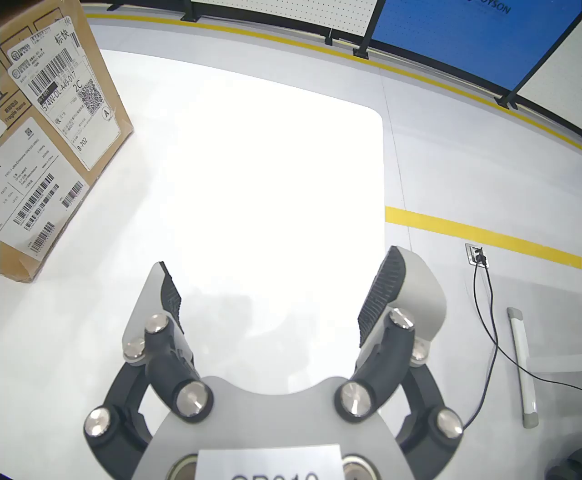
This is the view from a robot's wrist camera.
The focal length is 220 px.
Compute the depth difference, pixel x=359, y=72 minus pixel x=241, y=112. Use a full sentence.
The depth gap between pixel x=241, y=112 and the farther pixel x=359, y=72 is 1.29 m.
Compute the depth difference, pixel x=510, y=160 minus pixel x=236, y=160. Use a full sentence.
The depth gap between pixel x=236, y=160 and the farther pixel x=510, y=160 is 1.11 m.
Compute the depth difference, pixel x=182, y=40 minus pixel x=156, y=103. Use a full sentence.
The depth gap between pixel x=156, y=103 and the farther pixel x=182, y=40 is 1.21 m.
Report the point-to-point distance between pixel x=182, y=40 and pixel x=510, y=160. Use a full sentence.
The straight-line distance between pixel x=182, y=40 and pixel x=510, y=160 is 2.54 m.
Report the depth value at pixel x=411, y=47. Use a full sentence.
The image puts pixel x=411, y=47 at a depth of 1.70 m.
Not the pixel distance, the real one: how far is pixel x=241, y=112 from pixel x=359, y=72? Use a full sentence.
The distance of pixel x=241, y=112 from pixel x=359, y=72 is about 1.80 m.
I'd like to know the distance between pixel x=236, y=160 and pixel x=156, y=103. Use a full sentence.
In the real scene, pixel x=236, y=160 and pixel x=156, y=103 are separated by 0.18 m, point to point.
